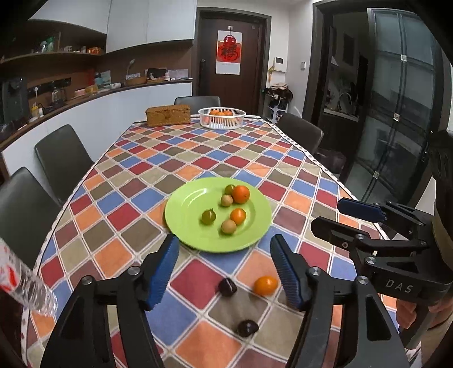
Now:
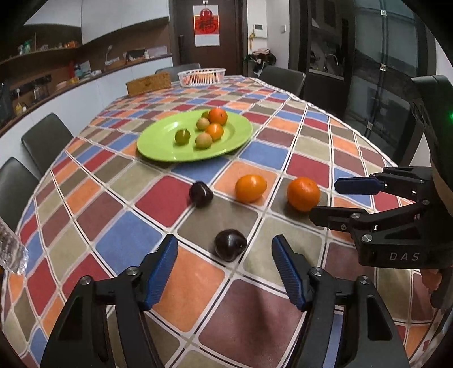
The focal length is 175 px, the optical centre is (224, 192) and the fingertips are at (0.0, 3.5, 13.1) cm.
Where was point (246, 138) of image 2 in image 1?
[266, 227]
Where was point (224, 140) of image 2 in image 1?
[246, 225]
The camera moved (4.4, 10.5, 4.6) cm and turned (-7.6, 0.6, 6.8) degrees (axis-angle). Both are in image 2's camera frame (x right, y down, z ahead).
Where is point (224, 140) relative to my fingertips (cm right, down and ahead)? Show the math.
Match in image 1: (246, 225)
Lens distortion: small
With the camera's turn undone = (246, 225) rotated by (7.6, -0.6, -6.8) degrees = (246, 199)
Parallax in y = 199 - 140 = 59 px
Pixels from centre = 199 - 192 = 7 px
Depth = (focal length * move down - pixels from centre * move ahead) / parallax = (175 * 10.5 - 7 * 4.6) / 59 = (1837.5 - 32.2) / 59 = 1805.3 / 59 = 30.6 cm
Right of the camera: about 0.1 cm
Down from the camera: about -9.3 cm
Offset = (right, down, depth) - fingertips = (0.1, -9.3, 30.6) - (0.0, 3.5, 13.1) = (0.1, -12.8, 17.5) cm
Is that point where the fingertips would close? no
